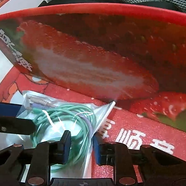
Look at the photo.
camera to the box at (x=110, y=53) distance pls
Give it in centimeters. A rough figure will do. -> 11 centimeters
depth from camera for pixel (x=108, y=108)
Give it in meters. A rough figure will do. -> 0.18 meters
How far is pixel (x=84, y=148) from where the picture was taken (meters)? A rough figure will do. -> 0.15 meters
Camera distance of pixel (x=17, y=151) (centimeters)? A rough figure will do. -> 8 centimeters
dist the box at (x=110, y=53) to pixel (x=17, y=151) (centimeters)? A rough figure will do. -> 9 centimeters
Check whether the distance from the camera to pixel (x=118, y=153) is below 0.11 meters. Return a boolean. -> True
